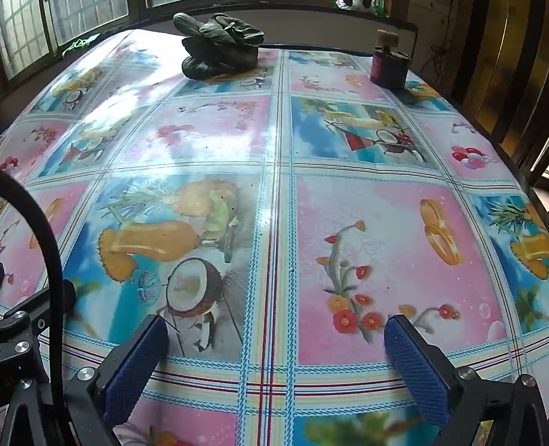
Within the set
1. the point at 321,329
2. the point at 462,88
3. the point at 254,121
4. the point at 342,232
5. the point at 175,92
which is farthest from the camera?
the point at 462,88

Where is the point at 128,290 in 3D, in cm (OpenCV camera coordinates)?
(-7.9, 3.5, 12.0)

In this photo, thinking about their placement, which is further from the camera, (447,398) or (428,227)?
(428,227)

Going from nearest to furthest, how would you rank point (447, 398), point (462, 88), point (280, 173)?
point (447, 398) < point (280, 173) < point (462, 88)

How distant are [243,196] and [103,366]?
0.127 metres

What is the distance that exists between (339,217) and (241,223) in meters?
0.059

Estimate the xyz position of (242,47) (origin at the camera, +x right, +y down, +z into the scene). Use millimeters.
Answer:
(-49, -284, 344)

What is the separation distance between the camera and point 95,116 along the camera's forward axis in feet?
0.926

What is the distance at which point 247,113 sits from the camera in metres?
0.243

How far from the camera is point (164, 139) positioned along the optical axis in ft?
0.702

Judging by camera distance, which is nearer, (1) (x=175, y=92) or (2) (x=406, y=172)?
(2) (x=406, y=172)

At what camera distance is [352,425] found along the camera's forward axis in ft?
0.259

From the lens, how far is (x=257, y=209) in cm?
15.7

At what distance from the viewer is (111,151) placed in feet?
0.687

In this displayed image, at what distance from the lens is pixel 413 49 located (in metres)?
0.967

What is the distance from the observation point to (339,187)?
17.1 cm

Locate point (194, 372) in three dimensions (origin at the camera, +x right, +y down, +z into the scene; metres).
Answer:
(-0.035, 0.065, 0.095)

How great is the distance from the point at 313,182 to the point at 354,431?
0.489 feet

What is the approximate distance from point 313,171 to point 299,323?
0.110 meters

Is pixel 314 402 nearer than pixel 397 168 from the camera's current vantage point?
Yes

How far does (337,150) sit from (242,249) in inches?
4.64

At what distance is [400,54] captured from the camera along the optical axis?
30.8 cm

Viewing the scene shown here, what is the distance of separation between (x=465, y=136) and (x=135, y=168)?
350 mm
